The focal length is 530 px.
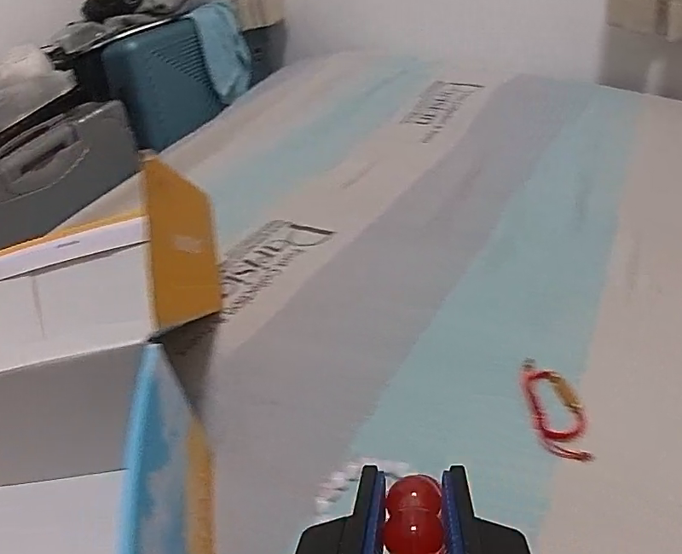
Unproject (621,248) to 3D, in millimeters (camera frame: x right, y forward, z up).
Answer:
(326, 555, 42)

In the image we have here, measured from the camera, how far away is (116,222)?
53.9 centimetres

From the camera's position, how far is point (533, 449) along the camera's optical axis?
344 mm

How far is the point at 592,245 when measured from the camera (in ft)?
1.857

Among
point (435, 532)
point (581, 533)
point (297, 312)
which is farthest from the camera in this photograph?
point (297, 312)

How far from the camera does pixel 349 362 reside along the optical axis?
45.0cm

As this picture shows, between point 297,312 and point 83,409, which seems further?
point 297,312

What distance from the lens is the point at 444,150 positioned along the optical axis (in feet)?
2.748

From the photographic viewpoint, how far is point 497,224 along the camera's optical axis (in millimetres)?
624

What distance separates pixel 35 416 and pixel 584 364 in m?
0.447

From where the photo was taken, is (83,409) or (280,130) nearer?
(83,409)

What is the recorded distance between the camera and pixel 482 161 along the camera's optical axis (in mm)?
782

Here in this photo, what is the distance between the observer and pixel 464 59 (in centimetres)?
115.2

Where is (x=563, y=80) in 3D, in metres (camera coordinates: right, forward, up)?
(0.466, 1.023, 0.447)

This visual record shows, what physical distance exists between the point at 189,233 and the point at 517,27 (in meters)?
0.958

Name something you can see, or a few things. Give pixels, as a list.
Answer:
- red bead bracelet (419, 551)

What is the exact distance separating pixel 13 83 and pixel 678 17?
1258 mm

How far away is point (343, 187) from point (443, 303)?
319 mm
